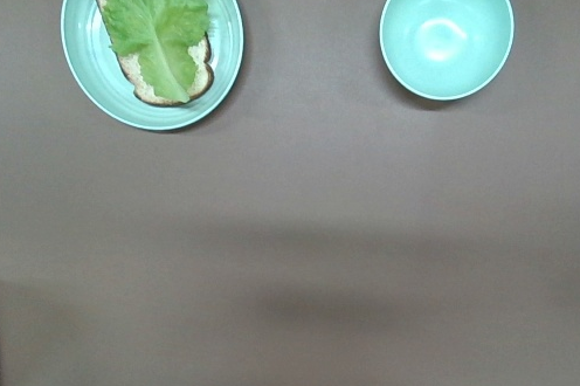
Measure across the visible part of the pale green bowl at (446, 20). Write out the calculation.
True size ≈ 13.5 cm
Edge pixels: (380, 29), (513, 29)
Apparent size = 513 - 380 = 133 px
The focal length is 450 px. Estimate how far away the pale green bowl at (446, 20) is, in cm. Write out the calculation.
Distance from the camera = focal length * true size / apparent size = 450 * 13.5 / 133 = 45.7 cm
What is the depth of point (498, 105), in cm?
52.3
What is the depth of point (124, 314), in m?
0.58
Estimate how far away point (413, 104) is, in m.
0.53
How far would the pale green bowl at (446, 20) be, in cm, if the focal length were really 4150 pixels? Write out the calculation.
Distance from the camera = focal length * true size / apparent size = 4150 * 13.5 / 133 = 421.2 cm
